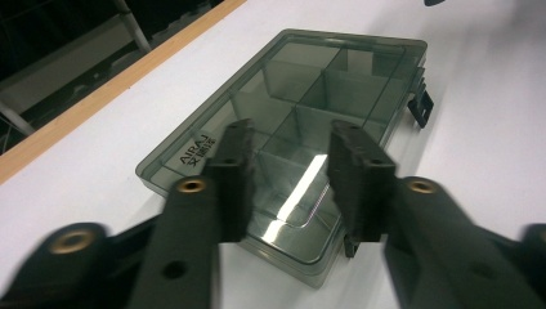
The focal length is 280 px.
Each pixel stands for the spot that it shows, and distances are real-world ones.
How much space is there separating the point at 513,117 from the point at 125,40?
1.903 metres

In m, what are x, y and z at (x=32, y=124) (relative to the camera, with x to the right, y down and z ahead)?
(-1.273, -0.158, 1.472)

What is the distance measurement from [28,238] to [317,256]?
9.26 inches

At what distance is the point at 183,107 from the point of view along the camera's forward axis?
0.306 metres

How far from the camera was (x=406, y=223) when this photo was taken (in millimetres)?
68

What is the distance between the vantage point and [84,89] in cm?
180.5

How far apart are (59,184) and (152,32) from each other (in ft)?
7.049

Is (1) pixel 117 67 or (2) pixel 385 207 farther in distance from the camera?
(1) pixel 117 67

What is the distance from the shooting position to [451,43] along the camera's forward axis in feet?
0.957

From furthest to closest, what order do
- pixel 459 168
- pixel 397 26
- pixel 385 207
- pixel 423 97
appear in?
pixel 397 26, pixel 423 97, pixel 459 168, pixel 385 207

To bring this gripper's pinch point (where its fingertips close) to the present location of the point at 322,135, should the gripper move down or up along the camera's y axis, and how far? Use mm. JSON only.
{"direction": "up", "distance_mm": 20}

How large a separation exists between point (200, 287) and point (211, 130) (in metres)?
0.186

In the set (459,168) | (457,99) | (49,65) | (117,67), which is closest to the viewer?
(459,168)

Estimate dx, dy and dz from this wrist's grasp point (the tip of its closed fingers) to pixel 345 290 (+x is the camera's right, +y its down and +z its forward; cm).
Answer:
(3.0, 6.9, 4.0)

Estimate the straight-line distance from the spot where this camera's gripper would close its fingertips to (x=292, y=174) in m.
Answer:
0.060

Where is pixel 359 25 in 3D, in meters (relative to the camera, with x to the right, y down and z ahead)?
(0.114, -0.166, 0.358)

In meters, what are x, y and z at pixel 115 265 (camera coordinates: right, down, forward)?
(-0.037, 0.026, 0.065)

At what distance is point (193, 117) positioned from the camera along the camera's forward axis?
0.212 metres

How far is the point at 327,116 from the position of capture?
19.3 cm

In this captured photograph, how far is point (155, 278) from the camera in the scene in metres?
0.051

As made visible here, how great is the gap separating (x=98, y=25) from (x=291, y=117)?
177.6cm

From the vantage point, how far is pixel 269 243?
13.4 centimetres

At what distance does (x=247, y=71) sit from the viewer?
247 millimetres

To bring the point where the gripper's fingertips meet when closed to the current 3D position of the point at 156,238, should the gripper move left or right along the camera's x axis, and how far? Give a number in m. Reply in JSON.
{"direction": "left", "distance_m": 0.036}

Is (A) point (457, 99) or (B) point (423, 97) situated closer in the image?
(B) point (423, 97)

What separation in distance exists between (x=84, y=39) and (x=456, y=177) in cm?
181.3
